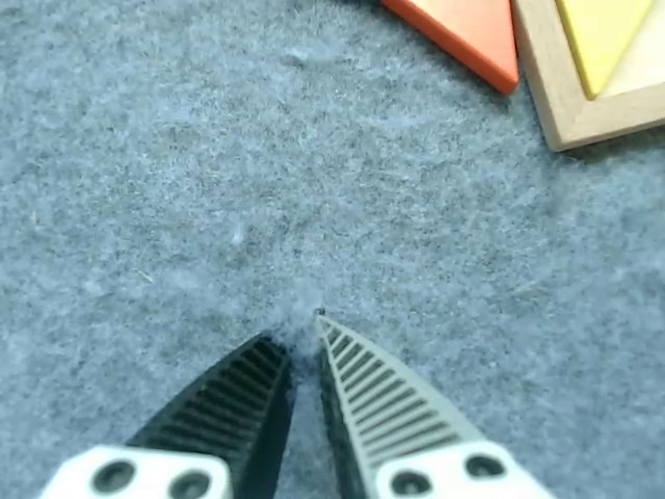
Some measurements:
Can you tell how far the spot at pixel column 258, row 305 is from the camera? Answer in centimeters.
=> 13.4 cm
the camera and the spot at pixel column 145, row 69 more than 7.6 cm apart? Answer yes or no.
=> yes
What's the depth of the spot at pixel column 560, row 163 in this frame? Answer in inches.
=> 5.1 in
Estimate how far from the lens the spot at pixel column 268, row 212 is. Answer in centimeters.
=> 13.6 cm
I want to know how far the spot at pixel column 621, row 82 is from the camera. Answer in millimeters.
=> 124 mm
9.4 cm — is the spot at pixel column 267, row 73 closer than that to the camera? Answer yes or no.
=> no
